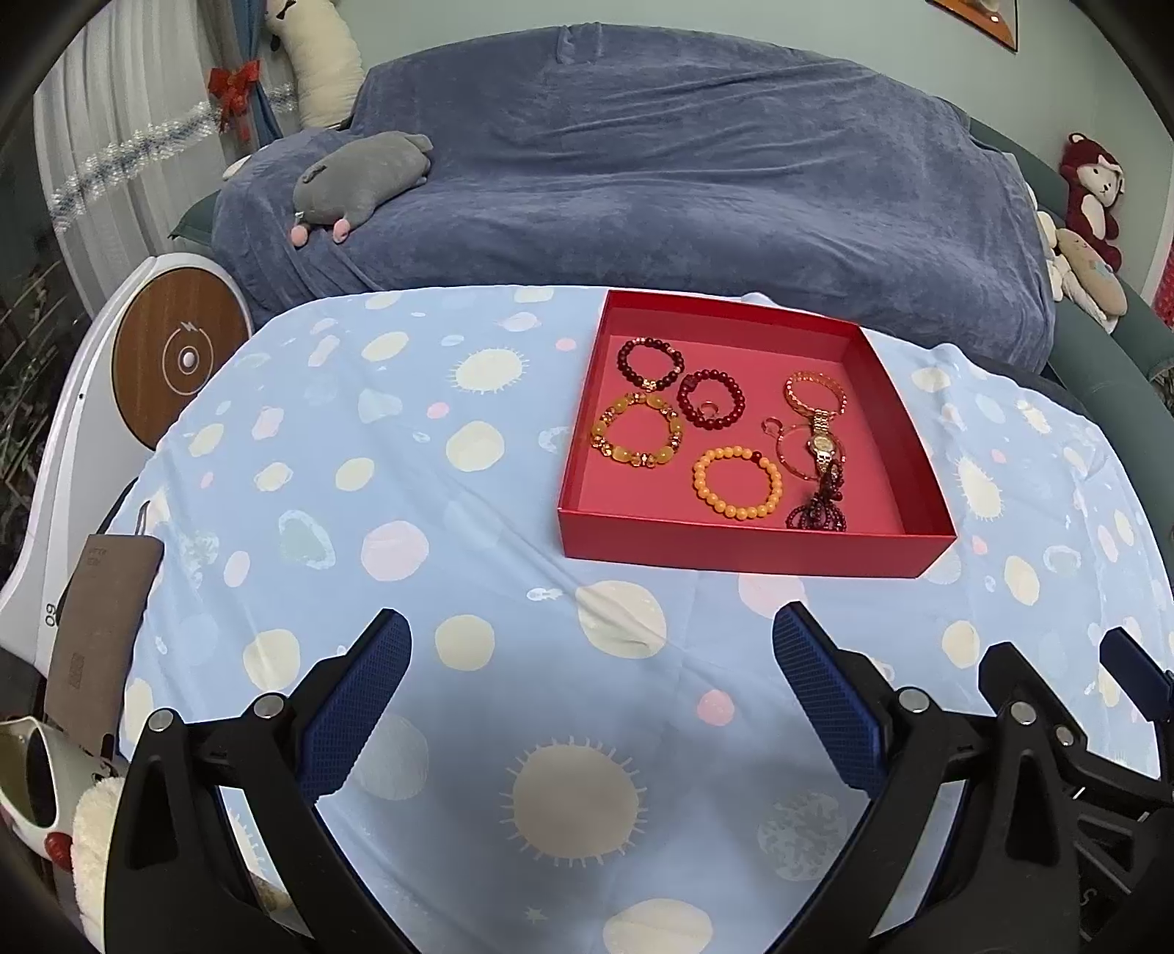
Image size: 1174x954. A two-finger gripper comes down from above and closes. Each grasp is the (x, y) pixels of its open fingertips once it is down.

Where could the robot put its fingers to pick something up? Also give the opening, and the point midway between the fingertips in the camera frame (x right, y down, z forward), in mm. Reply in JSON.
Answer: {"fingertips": [[804, 478], [851, 509]], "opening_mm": 41, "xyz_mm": [167, 12, 283]}

